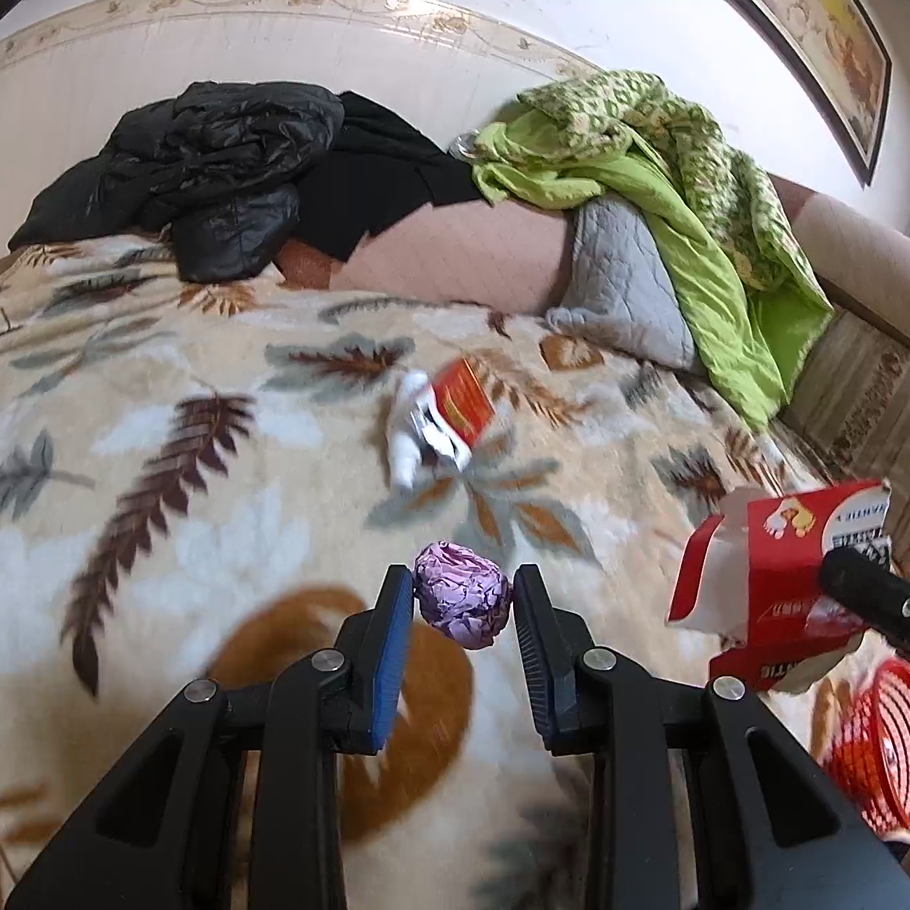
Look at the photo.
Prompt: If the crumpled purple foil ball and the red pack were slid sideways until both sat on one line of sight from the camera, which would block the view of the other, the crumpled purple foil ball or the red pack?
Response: the crumpled purple foil ball

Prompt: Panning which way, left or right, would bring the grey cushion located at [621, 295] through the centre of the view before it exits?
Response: right

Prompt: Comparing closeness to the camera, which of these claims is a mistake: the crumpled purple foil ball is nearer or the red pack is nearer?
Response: the red pack is nearer

